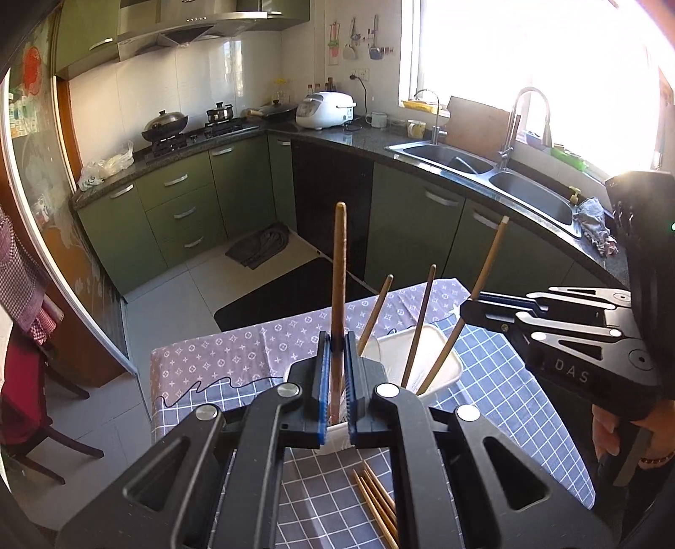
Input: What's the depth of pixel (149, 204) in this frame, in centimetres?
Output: 117.3
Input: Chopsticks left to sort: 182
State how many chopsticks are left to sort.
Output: 182 chopsticks
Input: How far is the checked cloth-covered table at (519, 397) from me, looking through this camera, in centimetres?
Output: 30.4
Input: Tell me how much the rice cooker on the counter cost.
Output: Can't tell from the photo.
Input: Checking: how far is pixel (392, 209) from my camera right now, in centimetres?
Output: 100.3
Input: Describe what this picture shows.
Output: A gripper holds a wooden stick over a white container on a cloth-covered table, with a second gripper at the right holding another stick, in a kitchen with green cabinets and a double sink.
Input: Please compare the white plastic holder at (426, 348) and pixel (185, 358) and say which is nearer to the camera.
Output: white plastic holder at (426, 348)
